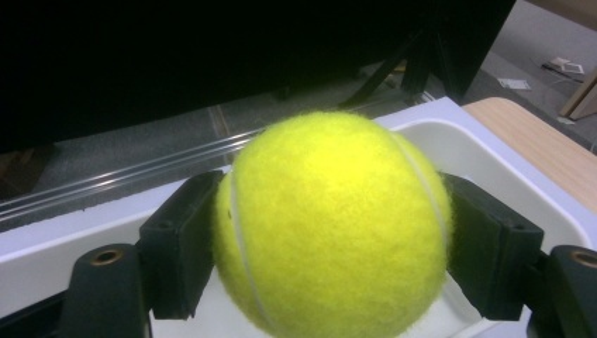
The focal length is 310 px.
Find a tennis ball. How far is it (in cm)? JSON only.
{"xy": [332, 227], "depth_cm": 6.9}
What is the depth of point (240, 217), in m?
0.075
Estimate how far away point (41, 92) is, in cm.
94.1
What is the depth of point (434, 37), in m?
1.186
